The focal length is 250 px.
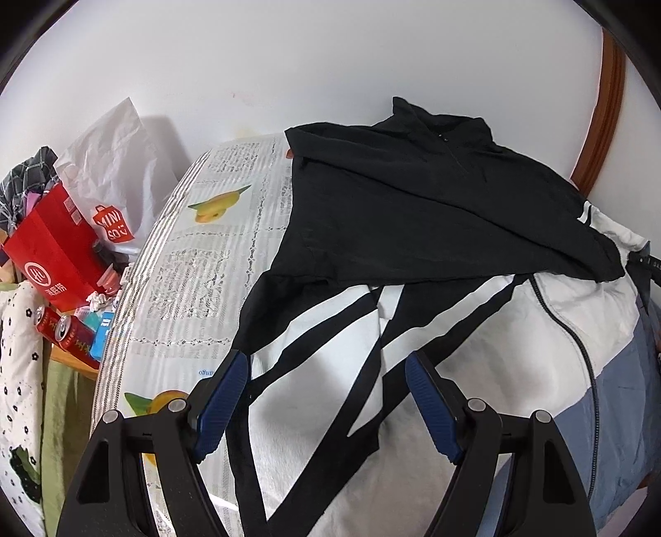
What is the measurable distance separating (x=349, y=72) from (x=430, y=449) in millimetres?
501

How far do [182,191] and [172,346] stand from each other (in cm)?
24.7

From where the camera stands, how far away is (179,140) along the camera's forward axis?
383 mm

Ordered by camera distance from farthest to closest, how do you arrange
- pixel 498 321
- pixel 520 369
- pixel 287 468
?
pixel 498 321
pixel 520 369
pixel 287 468

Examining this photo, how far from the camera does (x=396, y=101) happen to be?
34.5 cm

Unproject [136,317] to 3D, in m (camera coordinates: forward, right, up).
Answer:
(0.192, -0.182, -0.028)

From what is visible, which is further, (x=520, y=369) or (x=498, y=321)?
(x=498, y=321)

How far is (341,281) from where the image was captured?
196 mm

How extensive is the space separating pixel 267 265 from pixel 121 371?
16.9 cm

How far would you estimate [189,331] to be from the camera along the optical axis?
0.603ft

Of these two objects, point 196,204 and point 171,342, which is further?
point 196,204

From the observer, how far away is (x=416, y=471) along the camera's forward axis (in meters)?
0.123

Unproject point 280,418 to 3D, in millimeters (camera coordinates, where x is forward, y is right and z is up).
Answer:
(138, -28, -79)

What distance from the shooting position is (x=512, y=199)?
28.5 cm

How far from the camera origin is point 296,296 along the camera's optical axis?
18.9 centimetres

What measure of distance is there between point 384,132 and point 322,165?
0.518ft

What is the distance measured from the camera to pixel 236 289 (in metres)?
0.207

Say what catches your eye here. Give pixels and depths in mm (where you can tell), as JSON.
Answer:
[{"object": "red paper bag", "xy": [54, 256]}, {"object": "printed cover", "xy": [198, 256], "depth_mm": 231}, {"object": "white shopping bag", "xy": [116, 186]}, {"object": "large jacket", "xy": [475, 331], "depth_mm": 166}]
